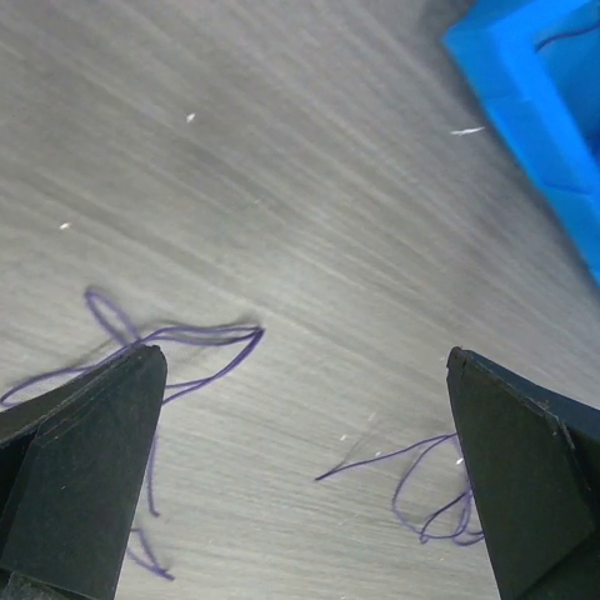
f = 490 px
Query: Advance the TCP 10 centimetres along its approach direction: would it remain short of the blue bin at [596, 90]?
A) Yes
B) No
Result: A
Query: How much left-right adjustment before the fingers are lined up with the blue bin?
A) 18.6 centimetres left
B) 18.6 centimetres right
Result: B
